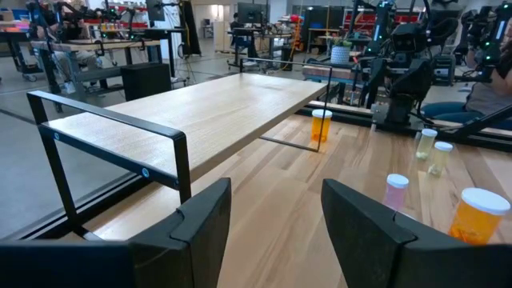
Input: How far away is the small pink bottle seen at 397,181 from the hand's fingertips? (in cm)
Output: 29.8cm.
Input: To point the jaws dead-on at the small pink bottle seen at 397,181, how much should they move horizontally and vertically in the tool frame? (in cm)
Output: Right 17.7cm, then down 10.7cm.
